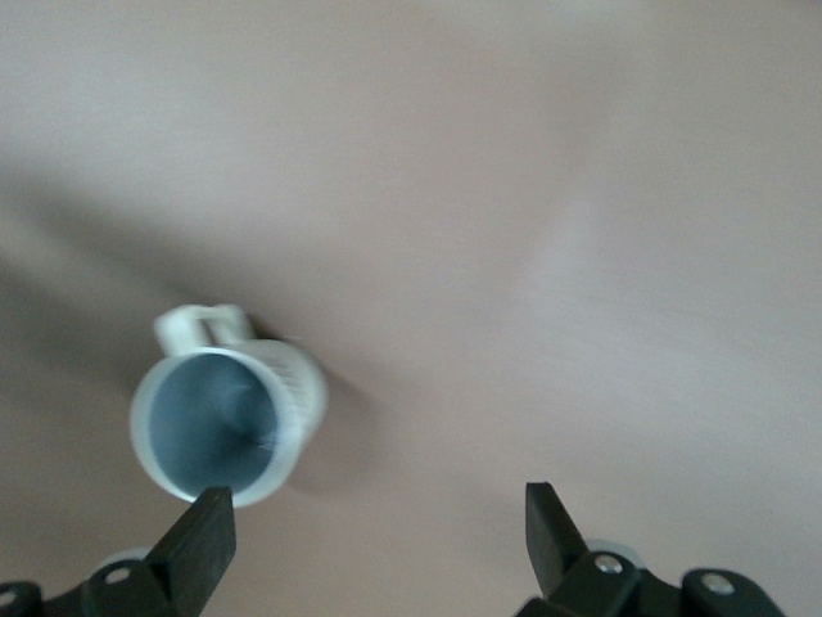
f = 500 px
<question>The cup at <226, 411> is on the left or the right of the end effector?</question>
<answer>Left</answer>
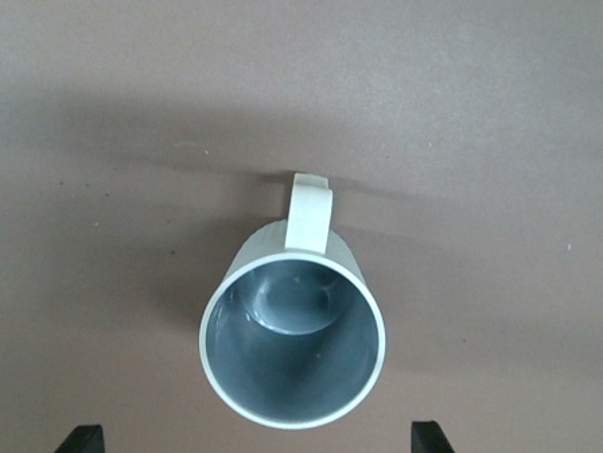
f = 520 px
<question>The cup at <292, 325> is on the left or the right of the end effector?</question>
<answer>Right</answer>
